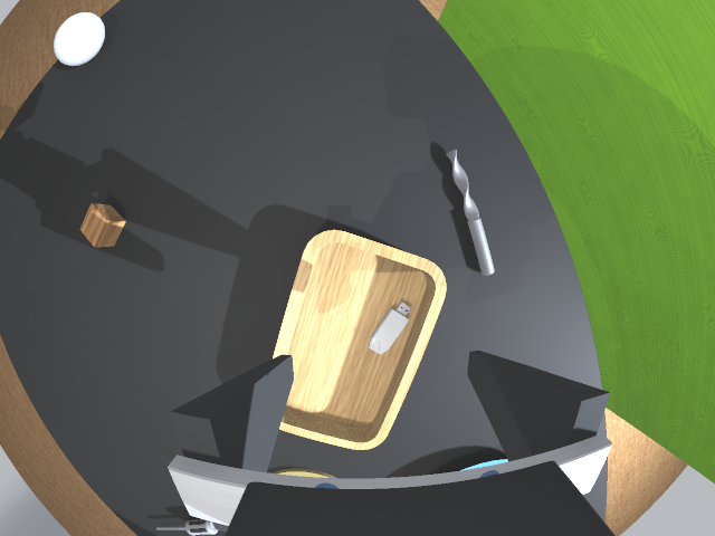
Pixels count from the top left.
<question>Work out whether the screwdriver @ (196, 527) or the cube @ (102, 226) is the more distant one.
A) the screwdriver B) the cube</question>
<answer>A) the screwdriver</answer>
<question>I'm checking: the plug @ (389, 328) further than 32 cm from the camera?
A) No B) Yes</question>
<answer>A) No</answer>
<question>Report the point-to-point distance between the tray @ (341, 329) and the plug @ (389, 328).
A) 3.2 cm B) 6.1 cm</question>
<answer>A) 3.2 cm</answer>
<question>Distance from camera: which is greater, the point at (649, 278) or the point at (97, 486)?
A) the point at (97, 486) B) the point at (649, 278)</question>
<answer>B) the point at (649, 278)</answer>
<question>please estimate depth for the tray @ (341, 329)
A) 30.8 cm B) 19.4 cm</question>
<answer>B) 19.4 cm</answer>
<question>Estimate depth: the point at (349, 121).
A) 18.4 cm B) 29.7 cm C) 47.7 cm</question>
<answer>A) 18.4 cm</answer>
